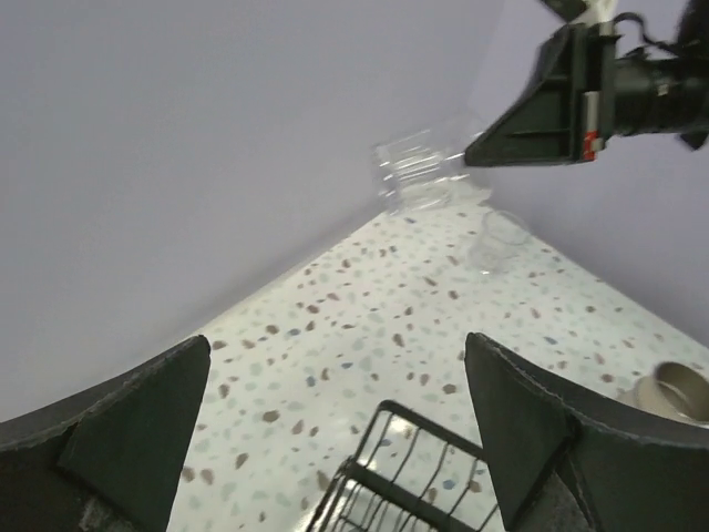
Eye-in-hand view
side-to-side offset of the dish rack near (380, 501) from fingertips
1.2 inches right
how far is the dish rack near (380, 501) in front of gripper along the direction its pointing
2.0 inches
